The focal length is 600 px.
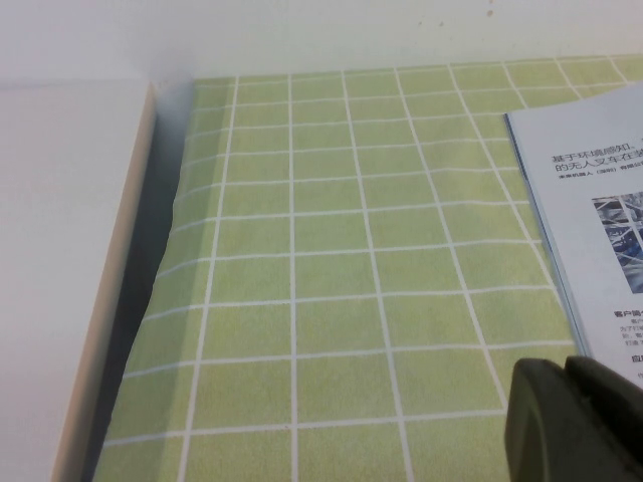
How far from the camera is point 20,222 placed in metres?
0.40

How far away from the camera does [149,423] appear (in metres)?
0.28

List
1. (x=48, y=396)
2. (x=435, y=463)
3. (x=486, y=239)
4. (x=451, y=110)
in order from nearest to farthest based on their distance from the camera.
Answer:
(x=435, y=463) → (x=48, y=396) → (x=486, y=239) → (x=451, y=110)

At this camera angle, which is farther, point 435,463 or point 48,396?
point 48,396

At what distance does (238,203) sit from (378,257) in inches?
4.21

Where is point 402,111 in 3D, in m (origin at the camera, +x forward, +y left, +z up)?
(0.499, -0.069, 0.113)

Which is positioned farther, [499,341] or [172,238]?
[172,238]

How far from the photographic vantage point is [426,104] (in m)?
0.51

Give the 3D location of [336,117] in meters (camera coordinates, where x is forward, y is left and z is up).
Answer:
(0.494, -0.015, 0.107)

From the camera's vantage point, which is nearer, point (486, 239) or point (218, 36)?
point (486, 239)

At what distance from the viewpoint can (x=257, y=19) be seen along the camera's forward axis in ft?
1.73

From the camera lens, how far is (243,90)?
535 mm

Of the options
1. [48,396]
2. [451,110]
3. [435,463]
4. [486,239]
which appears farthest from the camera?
[451,110]

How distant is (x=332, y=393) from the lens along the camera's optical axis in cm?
28.6

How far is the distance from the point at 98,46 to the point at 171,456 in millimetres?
394

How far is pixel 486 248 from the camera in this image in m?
0.36

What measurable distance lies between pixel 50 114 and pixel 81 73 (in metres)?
0.06

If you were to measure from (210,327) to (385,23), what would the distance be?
35.2 centimetres

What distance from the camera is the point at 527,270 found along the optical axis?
34.6cm

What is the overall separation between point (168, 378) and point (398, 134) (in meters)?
0.27

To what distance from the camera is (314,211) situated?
0.40 metres

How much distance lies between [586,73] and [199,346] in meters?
0.43

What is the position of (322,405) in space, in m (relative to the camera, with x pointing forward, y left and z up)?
(0.281, -0.002, -0.072)
